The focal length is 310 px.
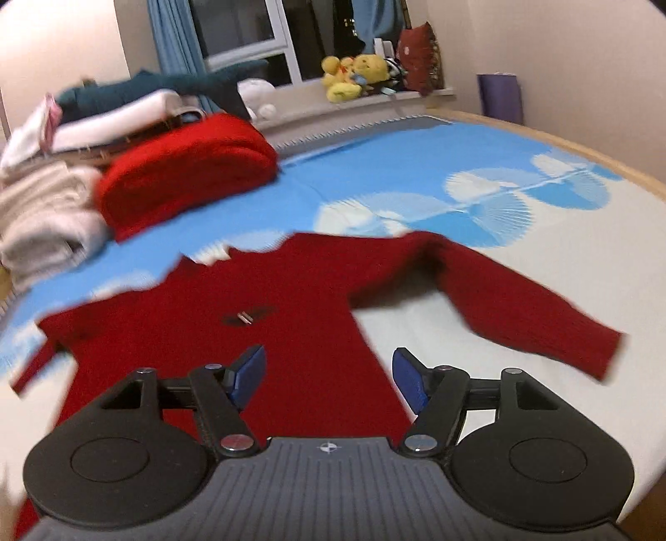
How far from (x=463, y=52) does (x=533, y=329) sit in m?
1.489

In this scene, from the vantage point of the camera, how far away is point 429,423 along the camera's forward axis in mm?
64

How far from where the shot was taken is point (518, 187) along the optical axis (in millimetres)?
574

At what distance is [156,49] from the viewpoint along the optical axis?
132.2cm

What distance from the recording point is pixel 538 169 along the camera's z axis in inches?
24.69

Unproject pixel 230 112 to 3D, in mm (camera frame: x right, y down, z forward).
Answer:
(-345, -585, 950)

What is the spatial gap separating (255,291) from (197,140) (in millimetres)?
597

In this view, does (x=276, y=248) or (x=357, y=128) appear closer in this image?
(x=276, y=248)

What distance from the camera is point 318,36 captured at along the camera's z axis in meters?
1.764

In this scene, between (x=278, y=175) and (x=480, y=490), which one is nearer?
(x=480, y=490)

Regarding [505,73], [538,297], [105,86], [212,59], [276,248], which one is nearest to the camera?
[538,297]

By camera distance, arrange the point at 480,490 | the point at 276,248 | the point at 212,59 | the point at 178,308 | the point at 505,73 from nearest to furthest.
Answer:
the point at 480,490, the point at 178,308, the point at 276,248, the point at 505,73, the point at 212,59

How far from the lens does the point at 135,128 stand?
2.554 feet

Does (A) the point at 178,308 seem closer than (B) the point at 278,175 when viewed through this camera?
Yes

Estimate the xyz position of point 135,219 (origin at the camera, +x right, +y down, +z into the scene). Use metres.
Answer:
(-0.611, -0.189, 0.844)

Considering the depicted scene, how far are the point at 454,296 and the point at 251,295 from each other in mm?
265

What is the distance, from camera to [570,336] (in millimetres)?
255

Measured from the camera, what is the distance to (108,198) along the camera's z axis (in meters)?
0.756

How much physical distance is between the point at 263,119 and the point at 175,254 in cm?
88.2

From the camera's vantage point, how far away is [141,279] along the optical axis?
60.6 centimetres

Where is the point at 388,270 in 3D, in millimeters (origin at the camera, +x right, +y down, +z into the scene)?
(67, -10, 348)

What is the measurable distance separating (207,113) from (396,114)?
2.976ft

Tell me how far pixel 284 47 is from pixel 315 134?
1.107 metres
